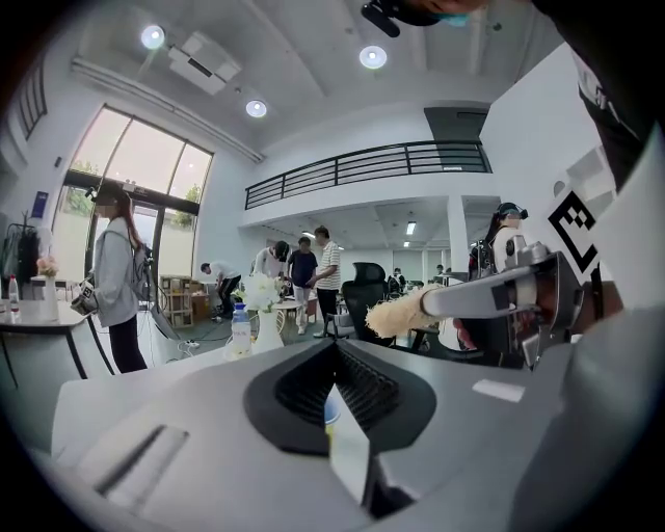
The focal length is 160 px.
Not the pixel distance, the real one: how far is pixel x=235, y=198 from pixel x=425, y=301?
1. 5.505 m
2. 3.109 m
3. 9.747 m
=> 1.
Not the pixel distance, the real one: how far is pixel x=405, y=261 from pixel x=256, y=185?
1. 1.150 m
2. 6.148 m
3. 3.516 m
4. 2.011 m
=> 2.
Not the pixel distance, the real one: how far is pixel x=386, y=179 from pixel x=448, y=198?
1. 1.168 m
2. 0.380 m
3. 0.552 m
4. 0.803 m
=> 1.
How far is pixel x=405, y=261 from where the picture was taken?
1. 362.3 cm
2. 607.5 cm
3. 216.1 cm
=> 2.
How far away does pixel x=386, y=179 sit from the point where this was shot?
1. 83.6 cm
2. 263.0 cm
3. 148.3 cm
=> 2.
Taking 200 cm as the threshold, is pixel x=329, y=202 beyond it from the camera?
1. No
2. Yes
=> 2.
